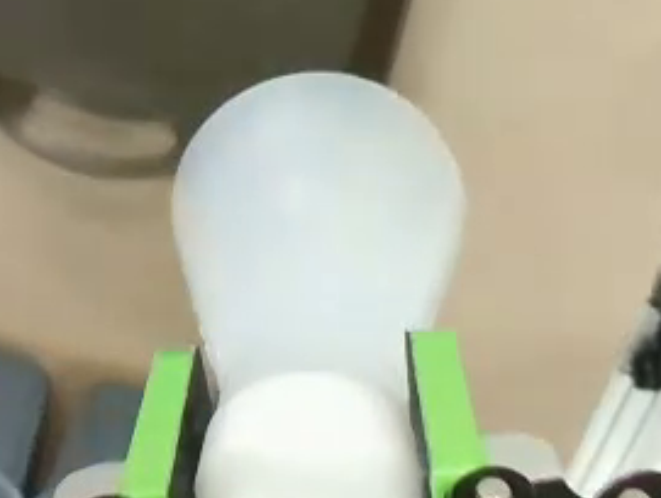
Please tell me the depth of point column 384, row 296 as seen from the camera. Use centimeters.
16.9 centimeters.
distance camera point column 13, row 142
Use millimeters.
483 millimeters.
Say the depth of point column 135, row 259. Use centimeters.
52.2 centimeters.
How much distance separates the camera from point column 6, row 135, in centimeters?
48.0 centimeters.
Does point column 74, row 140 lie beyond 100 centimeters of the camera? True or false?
False.
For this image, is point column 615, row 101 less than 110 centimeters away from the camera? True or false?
True.
